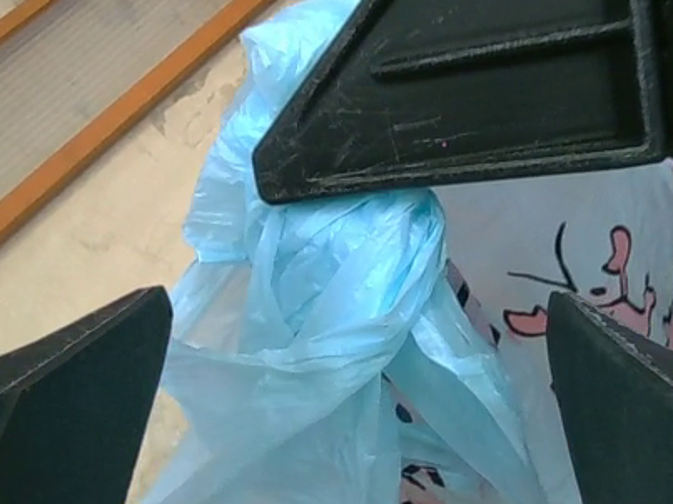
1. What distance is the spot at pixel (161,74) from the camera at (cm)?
54.7
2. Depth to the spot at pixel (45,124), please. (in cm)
56.5
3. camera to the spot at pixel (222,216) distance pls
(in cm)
14.8
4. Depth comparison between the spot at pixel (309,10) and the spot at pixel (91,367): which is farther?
spot at pixel (309,10)
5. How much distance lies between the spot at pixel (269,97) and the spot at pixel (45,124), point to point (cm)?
49.2
